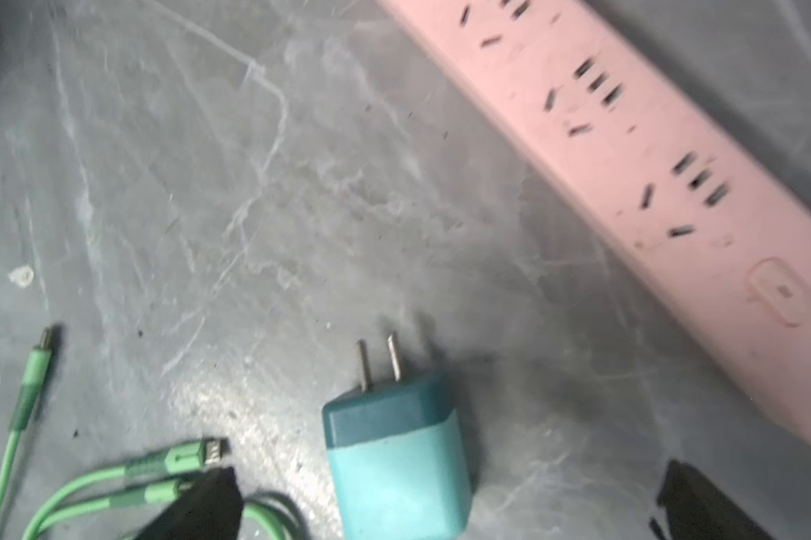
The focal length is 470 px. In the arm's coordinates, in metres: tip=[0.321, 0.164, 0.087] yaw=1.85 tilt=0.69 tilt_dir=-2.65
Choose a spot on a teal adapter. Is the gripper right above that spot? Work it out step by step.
Teal adapter: at (389, 425)
Where the gripper would land: (473, 426)
Offset right in the image ≈ -0.024 m
Offset up in the image ≈ 0.003 m
Image right, in the arm's axes = (cos(yaw), sin(yaw)) = (cos(1.85), sin(1.85)) = (-0.276, 0.961)
Image up, in the arm's axes = (-sin(yaw), cos(yaw)) = (-0.961, -0.276)
Move = offset right * image right + offset up * image up = -0.024 * (-0.276, 0.961) + 0.003 * (-0.961, -0.276) = (0.004, -0.024) m
New position = tip + move = (0.321, 0.164) + (0.004, -0.024) = (0.325, 0.140) m
Distance to move = sqrt(0.004^2 + (-0.024)^2) = 0.024 m
Lined up (within 0.02 m)? 0.024 >= 0.02, so no
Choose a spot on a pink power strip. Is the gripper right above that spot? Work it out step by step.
Pink power strip: at (795, 316)
Where the gripper would land: (473, 426)
Offset right in the image ≈ 0.093 m
Offset up in the image ≈ 0.036 m
Image right, in the arm's axes = (cos(yaw), sin(yaw)) = (cos(1.85), sin(1.85)) = (-0.276, 0.961)
Image up, in the arm's axes = (-sin(yaw), cos(yaw)) = (-0.961, -0.276)
Move = offset right * image right + offset up * image up = 0.093 * (-0.276, 0.961) + 0.036 * (-0.961, -0.276) = (-0.060, 0.079) m
New position = tip + move = (0.321, 0.164) + (-0.060, 0.079) = (0.261, 0.243) m
Distance to move = sqrt((-0.060)^2 + 0.079^2) = 0.099 m
Lined up (within 0.02 m)? 0.099 >= 0.02, so no
